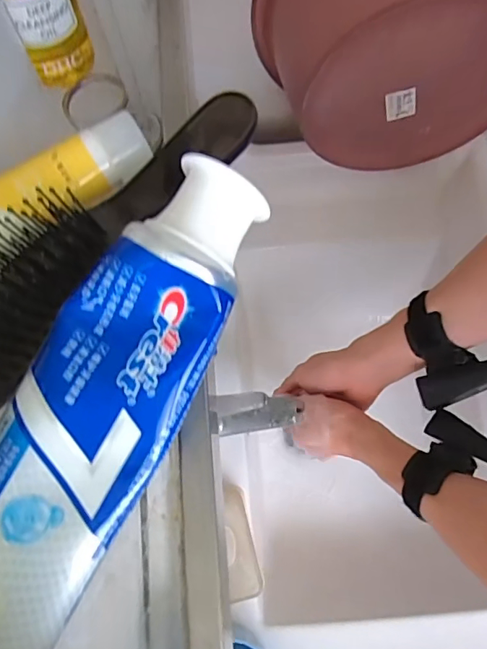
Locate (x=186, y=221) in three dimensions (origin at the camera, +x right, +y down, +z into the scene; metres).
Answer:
(-0.016, -0.028, 0.145)

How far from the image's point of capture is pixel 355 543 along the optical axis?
628 mm

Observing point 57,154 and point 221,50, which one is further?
point 221,50

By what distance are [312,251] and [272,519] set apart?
1.201ft

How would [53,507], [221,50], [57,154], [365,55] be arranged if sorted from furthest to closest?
[221,50]
[365,55]
[57,154]
[53,507]

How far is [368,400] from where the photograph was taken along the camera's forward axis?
1.731ft

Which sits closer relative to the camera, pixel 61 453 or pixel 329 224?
pixel 61 453

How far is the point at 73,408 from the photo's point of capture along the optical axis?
138 mm

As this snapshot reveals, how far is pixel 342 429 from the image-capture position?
500 millimetres

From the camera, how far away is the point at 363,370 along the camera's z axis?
0.514 meters

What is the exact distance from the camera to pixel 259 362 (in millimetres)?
714

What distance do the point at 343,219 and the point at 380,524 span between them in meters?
0.417

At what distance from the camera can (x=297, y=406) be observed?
0.514 metres

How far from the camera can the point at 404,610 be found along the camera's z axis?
1.748ft

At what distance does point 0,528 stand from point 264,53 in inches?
24.85

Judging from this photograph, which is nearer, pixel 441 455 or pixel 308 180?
pixel 441 455

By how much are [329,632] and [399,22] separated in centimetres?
61.3

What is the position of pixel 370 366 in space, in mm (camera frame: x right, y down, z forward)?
(132, 47, 508)

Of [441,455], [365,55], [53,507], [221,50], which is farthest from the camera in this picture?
[221,50]

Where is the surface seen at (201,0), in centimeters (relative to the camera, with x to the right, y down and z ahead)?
(-4.5, -35.3, 59.2)

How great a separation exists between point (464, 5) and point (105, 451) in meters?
0.496

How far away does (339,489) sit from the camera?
2.258ft

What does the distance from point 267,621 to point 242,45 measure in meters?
0.680
